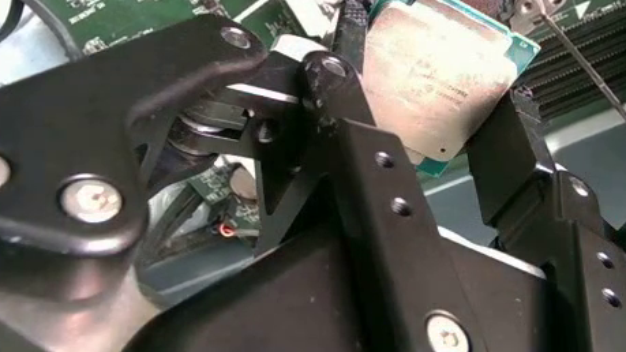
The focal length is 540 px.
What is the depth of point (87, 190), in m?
0.063
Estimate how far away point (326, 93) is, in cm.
10.8
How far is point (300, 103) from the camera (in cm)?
11.3
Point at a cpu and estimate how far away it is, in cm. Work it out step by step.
Position in the image: (438, 68)
Endpoints: (365, 42), (489, 113)
Apparent size = sqrt((489 - 365)^2 + (113 - 42)^2) = 143 px
Physical size ≈ 3.9 cm
Depth = focal length * physical size / apparent size = 540 * 3.9 / 143 = 14.7 cm
